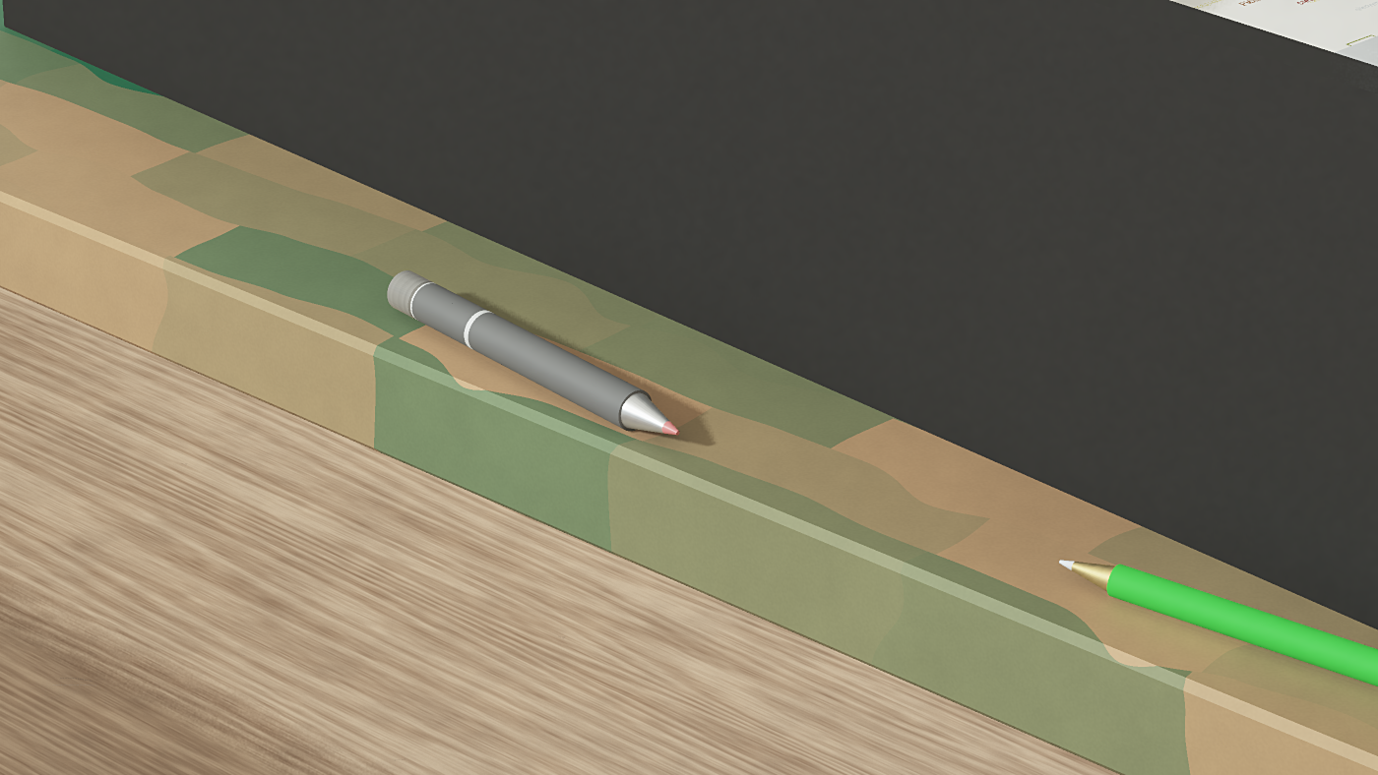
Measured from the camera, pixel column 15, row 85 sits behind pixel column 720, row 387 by 18.3 centimetres.
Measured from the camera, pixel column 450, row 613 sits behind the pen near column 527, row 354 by 162.3 centimetres.
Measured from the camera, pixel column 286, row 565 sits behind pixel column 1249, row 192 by 179.7 centimetres.
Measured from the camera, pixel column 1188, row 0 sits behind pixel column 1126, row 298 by 28.2 centimetres.
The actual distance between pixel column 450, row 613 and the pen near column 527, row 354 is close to 163.6 centimetres.
